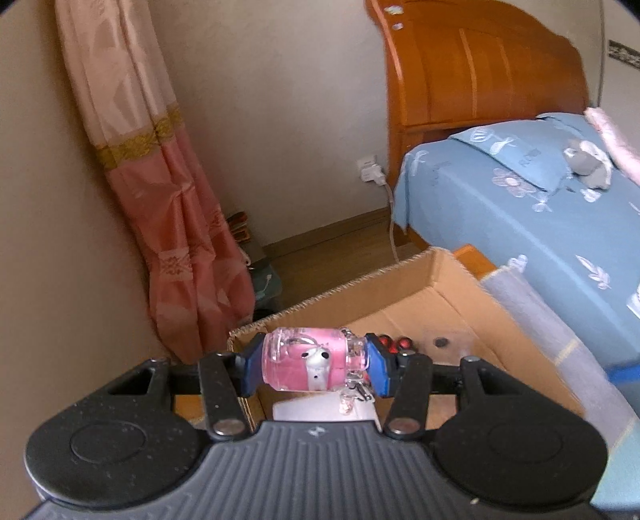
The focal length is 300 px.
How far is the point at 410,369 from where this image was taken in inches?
3.49

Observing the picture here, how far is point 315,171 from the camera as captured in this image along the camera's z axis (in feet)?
3.63

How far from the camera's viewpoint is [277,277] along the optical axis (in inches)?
37.62

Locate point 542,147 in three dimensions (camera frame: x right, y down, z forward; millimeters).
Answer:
(789, -426, 753)

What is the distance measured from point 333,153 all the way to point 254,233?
1.441ft

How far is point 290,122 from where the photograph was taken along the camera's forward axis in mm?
943

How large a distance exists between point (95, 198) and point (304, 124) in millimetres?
727

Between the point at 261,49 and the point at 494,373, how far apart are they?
1.00m

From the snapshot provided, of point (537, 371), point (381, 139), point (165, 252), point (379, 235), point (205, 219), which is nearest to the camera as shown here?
point (537, 371)

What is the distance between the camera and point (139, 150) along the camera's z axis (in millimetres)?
511

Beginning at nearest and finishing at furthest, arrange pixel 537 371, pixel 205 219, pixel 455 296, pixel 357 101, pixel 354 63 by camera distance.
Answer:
pixel 537 371
pixel 455 296
pixel 205 219
pixel 354 63
pixel 357 101

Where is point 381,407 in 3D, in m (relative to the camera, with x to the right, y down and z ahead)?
(0.062, 0.131, 0.257)

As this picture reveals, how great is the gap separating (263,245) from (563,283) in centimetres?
106.6

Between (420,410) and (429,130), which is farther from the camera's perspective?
(429,130)

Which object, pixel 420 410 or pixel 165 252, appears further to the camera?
pixel 165 252

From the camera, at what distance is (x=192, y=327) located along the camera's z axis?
2.267ft

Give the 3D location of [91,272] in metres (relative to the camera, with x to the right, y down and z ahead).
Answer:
(-0.415, 0.005, 0.436)

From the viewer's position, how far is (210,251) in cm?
74.8

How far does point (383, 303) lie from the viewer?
337mm

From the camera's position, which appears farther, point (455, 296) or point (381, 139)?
point (381, 139)

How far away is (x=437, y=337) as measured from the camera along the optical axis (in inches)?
12.03

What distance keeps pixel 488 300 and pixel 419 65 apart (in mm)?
895

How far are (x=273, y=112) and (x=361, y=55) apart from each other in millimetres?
387
